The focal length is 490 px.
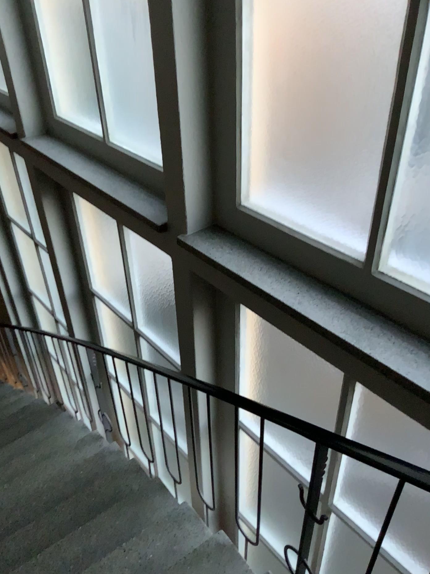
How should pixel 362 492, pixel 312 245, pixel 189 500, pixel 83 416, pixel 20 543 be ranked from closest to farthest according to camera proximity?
1. pixel 312 245
2. pixel 362 492
3. pixel 20 543
4. pixel 189 500
5. pixel 83 416

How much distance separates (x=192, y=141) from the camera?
1815 mm

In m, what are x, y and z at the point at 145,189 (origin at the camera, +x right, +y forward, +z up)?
(-0.34, 2.41, 0.48)

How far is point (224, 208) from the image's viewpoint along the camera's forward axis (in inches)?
78.5

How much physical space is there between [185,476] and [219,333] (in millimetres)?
1026

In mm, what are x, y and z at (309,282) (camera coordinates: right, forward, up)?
(329, 1702, 16)

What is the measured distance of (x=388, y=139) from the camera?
132 centimetres

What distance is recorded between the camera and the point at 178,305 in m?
2.26

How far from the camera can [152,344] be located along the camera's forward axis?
316 centimetres

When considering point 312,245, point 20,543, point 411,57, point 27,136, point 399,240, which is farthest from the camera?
point 27,136

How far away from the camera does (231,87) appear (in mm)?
1715

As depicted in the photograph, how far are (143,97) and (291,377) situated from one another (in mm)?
1443

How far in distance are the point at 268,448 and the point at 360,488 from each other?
0.51 metres

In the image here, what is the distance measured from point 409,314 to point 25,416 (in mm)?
3842

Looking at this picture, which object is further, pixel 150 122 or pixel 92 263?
pixel 92 263

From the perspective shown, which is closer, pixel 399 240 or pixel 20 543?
pixel 399 240

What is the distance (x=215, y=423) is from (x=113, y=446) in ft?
3.44

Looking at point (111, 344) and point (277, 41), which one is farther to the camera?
point (111, 344)

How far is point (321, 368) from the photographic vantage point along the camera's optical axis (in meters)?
1.99

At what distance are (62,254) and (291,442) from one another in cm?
210

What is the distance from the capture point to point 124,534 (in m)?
2.46

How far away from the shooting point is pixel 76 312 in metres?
3.87

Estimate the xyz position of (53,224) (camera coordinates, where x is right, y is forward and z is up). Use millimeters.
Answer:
(-1136, 3447, 439)
